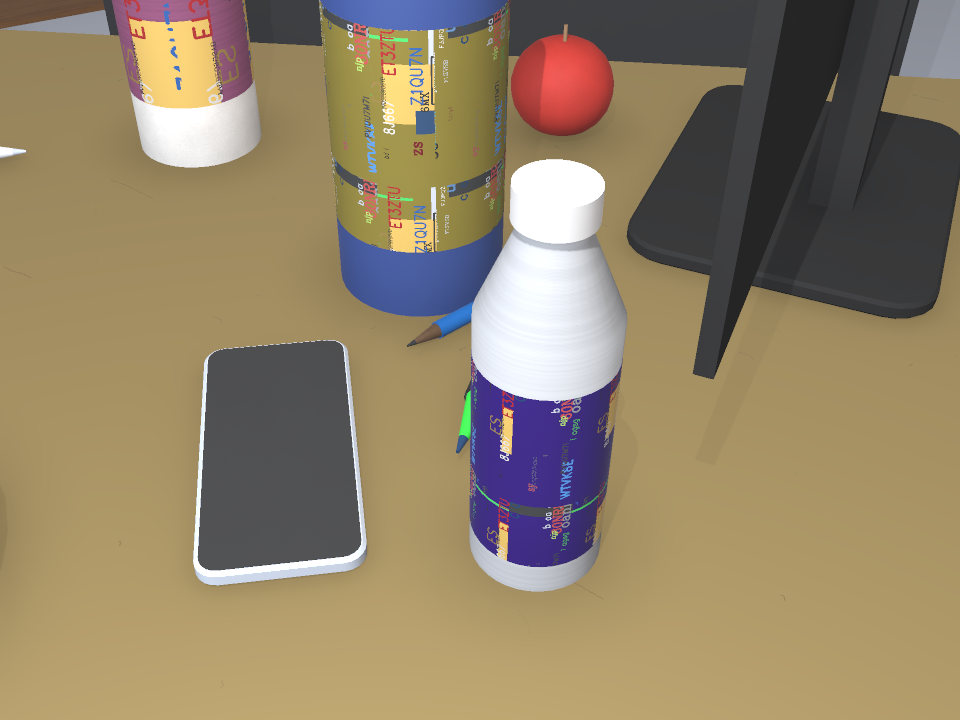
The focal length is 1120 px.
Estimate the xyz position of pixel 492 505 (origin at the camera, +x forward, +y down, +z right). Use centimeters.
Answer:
(42.3, 5.5, 0.5)

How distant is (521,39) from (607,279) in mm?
841

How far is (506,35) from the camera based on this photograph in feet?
1.692

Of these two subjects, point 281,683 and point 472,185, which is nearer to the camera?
point 281,683

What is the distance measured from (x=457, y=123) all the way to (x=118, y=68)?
0.390 metres

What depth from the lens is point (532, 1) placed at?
112.9 cm

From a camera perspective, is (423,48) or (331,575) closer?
(331,575)

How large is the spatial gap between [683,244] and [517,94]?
0.163 m

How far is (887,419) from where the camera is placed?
52.4 cm

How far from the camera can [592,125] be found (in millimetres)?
715

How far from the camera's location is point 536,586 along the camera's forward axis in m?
0.442

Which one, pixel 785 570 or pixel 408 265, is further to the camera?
pixel 408 265

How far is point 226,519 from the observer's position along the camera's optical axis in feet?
1.510

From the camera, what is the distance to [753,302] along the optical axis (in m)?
0.593

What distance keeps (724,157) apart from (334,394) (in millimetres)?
311

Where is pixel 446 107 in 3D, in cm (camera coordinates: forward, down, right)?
(50.7, -11.4, -1.5)

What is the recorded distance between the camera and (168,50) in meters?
0.644
